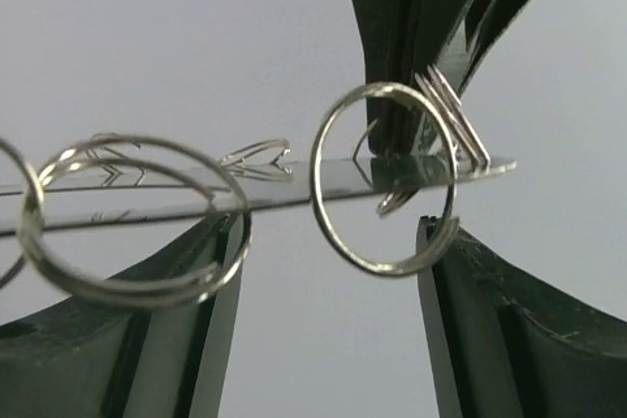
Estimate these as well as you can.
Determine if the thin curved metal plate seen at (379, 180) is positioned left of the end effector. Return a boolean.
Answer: false
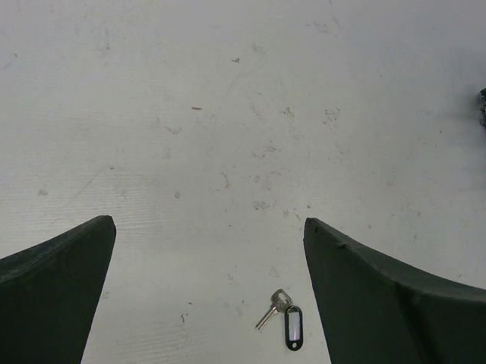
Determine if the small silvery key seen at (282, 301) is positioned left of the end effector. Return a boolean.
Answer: false
